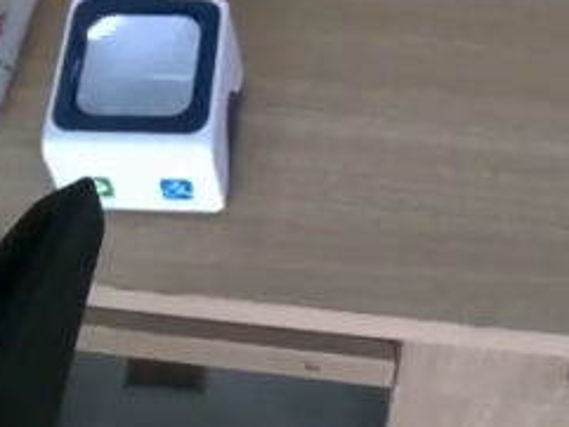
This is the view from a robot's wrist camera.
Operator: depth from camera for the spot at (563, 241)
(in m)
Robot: 0.43 meters or so.
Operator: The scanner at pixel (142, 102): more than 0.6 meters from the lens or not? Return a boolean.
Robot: False
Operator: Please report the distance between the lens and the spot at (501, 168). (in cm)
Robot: Roughly 46 centimeters from the viewpoint.
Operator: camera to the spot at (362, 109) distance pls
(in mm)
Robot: It's roughly 485 millimeters from the lens.
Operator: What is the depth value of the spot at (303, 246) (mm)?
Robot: It's roughly 436 millimeters from the lens.
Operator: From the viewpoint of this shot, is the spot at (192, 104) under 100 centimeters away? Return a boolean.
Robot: True
